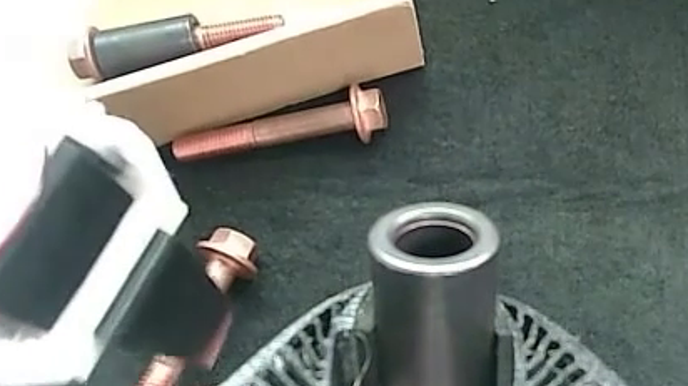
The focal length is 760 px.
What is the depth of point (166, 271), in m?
0.174
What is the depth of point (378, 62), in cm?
26.8
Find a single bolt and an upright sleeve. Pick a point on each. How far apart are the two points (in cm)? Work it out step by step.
Single bolt: at (284, 124), depth ≈ 27.0 cm
Upright sleeve: at (430, 371), depth ≈ 11.6 cm
Gap in the image plane ≈ 7.5 cm
Depth gap = 27.0 - 11.6 = 15.4 cm
Distance = √(gap in the image plane² + depth gap²) = √(7.5² + 15.4²) = 17.1 cm
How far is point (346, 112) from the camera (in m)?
0.268
